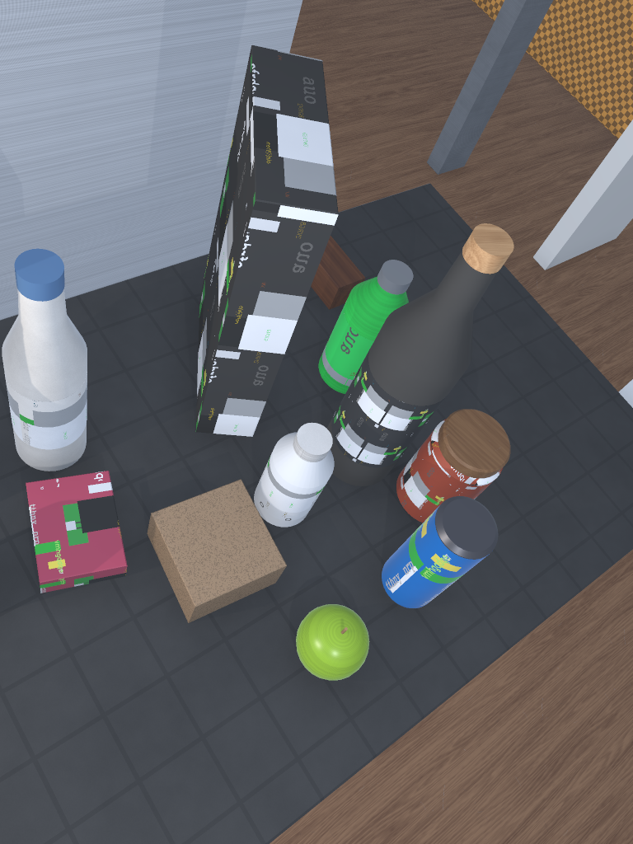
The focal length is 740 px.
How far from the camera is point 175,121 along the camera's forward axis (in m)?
1.121

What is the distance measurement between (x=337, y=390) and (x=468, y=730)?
1107mm

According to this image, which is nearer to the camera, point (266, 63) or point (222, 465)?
point (266, 63)

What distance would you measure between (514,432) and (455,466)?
0.205 m

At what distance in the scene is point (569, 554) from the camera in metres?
0.749

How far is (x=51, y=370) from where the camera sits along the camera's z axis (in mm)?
531

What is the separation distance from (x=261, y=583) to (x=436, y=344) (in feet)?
0.810

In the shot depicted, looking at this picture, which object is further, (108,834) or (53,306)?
(108,834)

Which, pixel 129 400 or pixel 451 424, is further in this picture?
pixel 129 400

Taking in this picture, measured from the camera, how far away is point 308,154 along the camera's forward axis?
19.79 inches

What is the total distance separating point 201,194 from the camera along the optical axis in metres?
1.292

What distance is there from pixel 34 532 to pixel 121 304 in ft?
0.888

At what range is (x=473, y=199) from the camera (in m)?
2.534

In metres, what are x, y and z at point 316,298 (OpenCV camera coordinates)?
(0.000, -0.139, 0.837)

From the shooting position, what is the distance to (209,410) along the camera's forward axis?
0.675 m

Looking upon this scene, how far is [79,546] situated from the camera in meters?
0.595

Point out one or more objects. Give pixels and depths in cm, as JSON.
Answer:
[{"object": "box", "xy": [76, 531], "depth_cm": 60.1}]

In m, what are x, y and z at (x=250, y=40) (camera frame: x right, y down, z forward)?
(-0.096, -0.556, 1.080)
